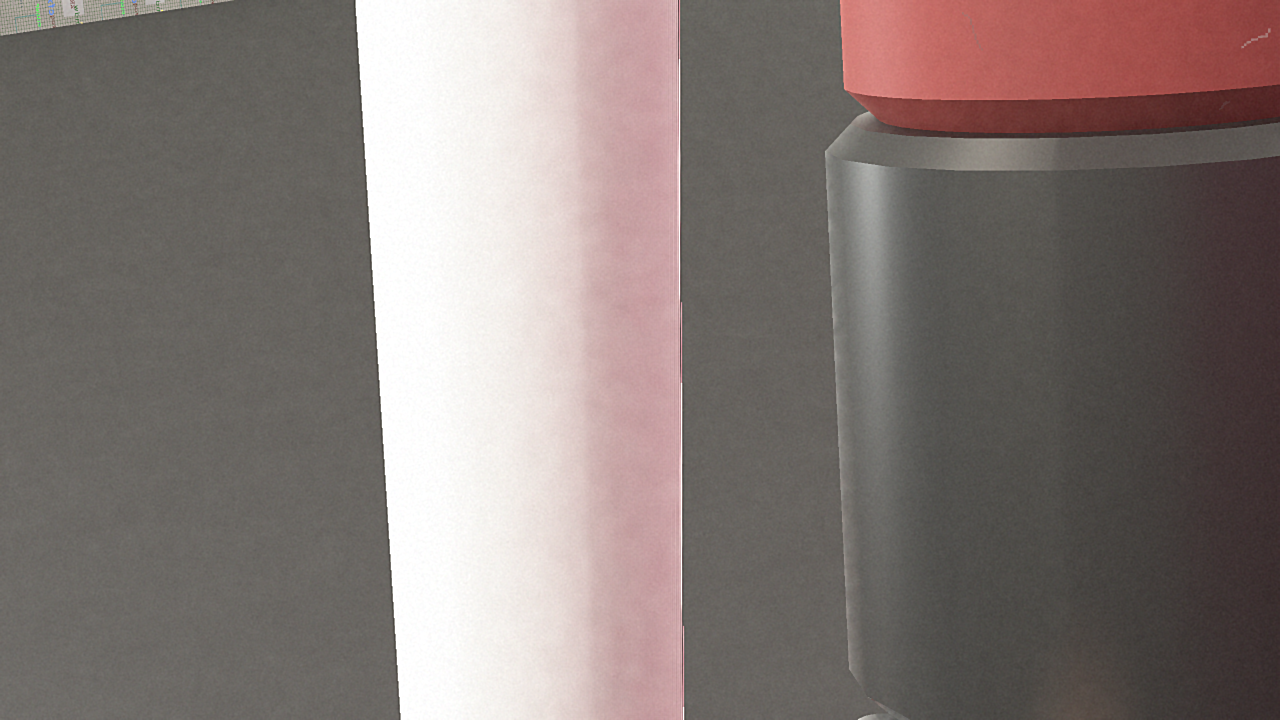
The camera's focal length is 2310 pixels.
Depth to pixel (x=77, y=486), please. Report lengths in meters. Approx. 1.50 m.
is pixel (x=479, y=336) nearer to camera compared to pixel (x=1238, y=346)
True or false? False.
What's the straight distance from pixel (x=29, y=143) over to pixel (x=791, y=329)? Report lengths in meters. Approx. 1.74 m.
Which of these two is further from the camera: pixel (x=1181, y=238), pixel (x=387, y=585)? Pixel (x=387, y=585).
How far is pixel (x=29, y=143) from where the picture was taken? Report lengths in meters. Approx. 3.23 m.
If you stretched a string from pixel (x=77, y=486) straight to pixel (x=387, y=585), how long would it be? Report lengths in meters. Approx. 0.33 m.
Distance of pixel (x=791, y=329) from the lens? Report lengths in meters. Approx. 1.82 m.
